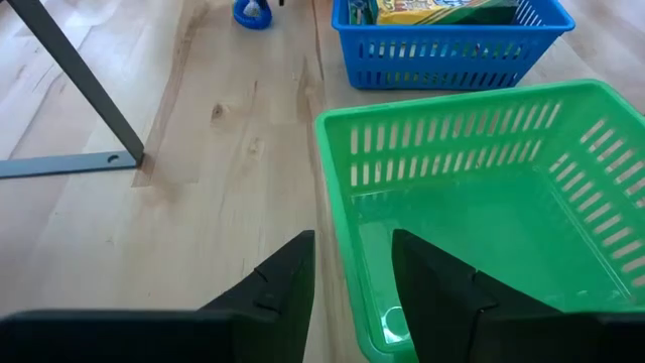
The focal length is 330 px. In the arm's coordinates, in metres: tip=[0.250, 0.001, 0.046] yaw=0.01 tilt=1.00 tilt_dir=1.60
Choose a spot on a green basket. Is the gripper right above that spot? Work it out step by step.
Green basket: pixel (484, 203)
Where the gripper would land: (355, 244)
Gap right in the image ≈ 0.080 m
Gap up in the image ≈ 0.054 m
Image right, in the arm's axes = (cos(yaw), sin(yaw)) = (cos(0.01), sin(0.01)) = (1.000, 0.010)
Image up, in the arm's axes = (-sin(yaw), cos(yaw)) = (-0.010, 1.000)
Move = gap right × image right + gap up × image up = 0.080 × (1.000, 0.010) + 0.054 × (-0.010, 1.000) = (0.079, 0.055) m
Goal = tip + move = (0.250, 0.001) + (0.079, 0.055) = (0.329, 0.056) m
Length of the move = √(0.079² + 0.055²) = 0.096 m
Lined up (within 0.02 m)? 0.096 ≥ 0.02, so no
